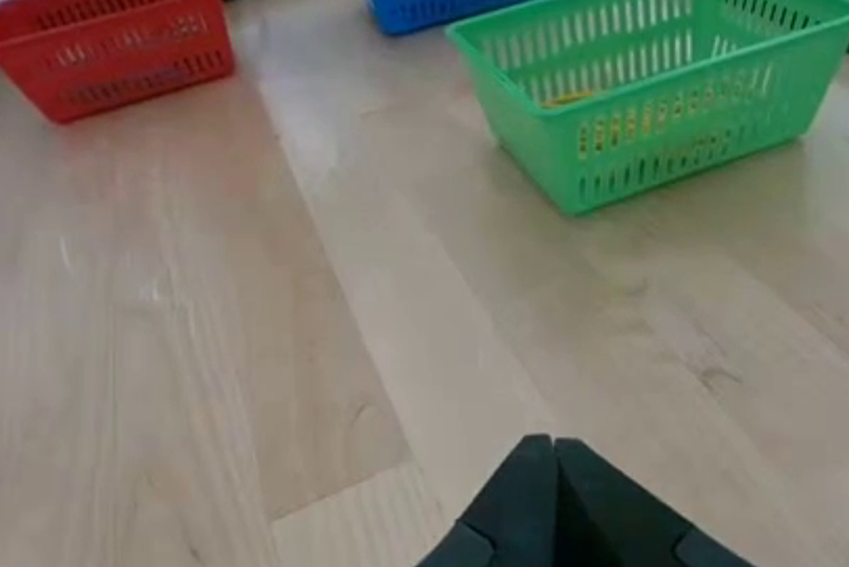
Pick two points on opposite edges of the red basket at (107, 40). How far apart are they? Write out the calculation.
True size ≈ 13.6 cm
Edge pixels: (2, 68), (223, 13)
Size in pixels = sqrt((223 - 2)^2 + (68 - 13)^2) = 228 px
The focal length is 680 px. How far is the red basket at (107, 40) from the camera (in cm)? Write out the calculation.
Distance = focal length * true size / size in pixels = 680 * 13.6 / 228 = 40.6 cm
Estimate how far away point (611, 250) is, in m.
0.275
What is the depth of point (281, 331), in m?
0.267
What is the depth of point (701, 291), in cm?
25.0
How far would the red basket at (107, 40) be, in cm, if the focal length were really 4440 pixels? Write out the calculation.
Distance = focal length * true size / size in pixels = 4440 * 13.6 / 228 = 264.8 cm
